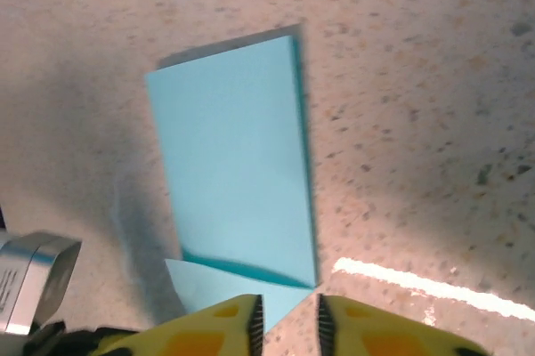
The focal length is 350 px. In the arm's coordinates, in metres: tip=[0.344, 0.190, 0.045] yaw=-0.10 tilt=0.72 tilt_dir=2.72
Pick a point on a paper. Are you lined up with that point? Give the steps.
Paper: at (228, 108)
Spot straight below the gripper: (365, 257)
Error right in the image ~ -0.068 m
Error up in the image ~ 0.050 m
Image right, in the arm's axes = (cos(yaw), sin(yaw)) = (cos(-0.10), sin(-0.10)) = (0.995, -0.100)
Image up, in the arm's axes = (-sin(yaw), cos(yaw)) = (0.100, 0.995)
Move = error right * image right + error up * image up = -0.068 * (0.995, -0.100) + 0.050 * (0.100, 0.995) = (-0.063, 0.057) m
Target = tip + move = (0.344, 0.190) + (-0.063, 0.057) = (0.281, 0.247) m
Distance to move = sqrt((-0.063)**2 + 0.057**2) = 0.085 m
Lined up (within 0.02 m)? 0.085 >= 0.02, so no
